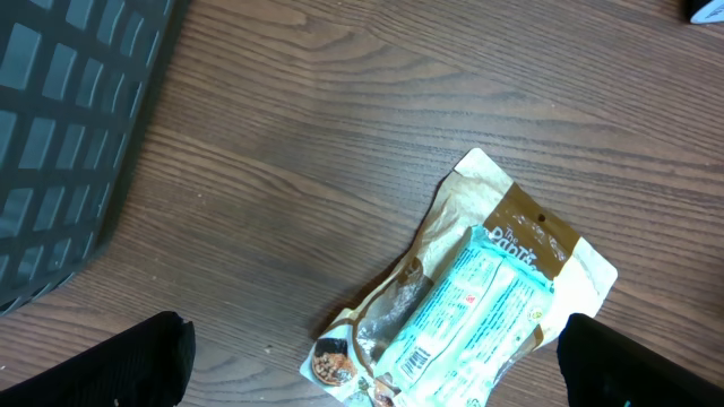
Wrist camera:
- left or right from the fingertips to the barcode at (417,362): right
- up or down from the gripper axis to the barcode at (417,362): down
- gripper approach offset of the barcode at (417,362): 4 inches
